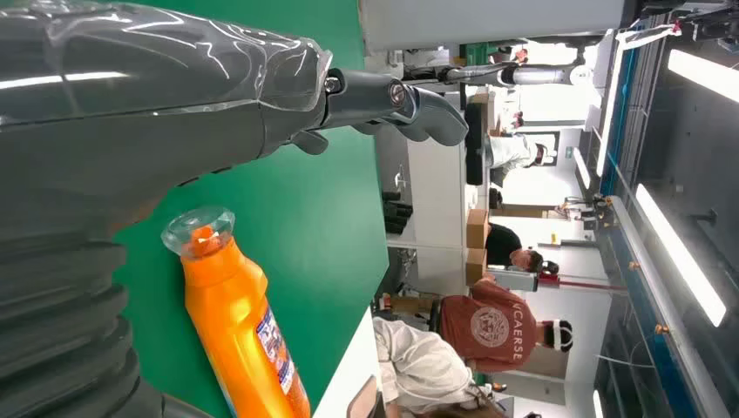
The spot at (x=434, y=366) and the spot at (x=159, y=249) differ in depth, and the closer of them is the spot at (x=159, y=249).
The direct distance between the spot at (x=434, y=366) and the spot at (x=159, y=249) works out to 0.974 m.
